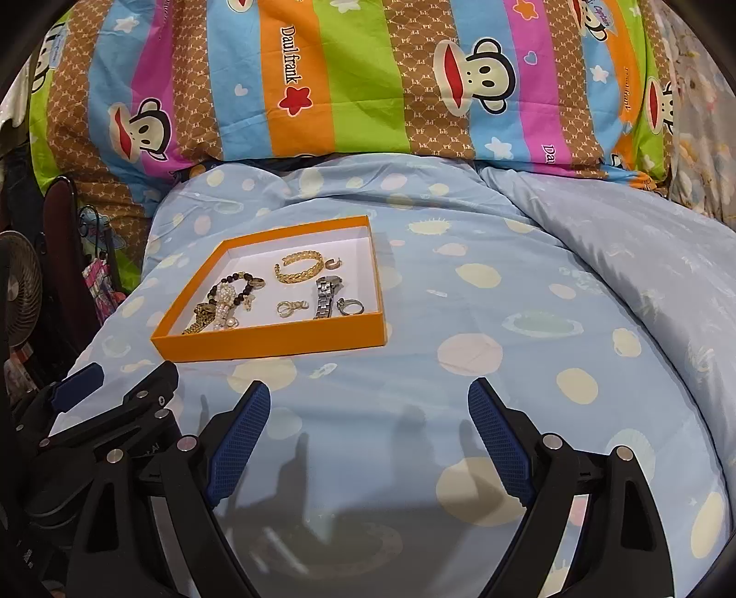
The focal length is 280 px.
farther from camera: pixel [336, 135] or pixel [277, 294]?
pixel [336, 135]
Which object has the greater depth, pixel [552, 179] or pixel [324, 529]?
pixel [552, 179]
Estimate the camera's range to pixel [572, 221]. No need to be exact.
~31 cm
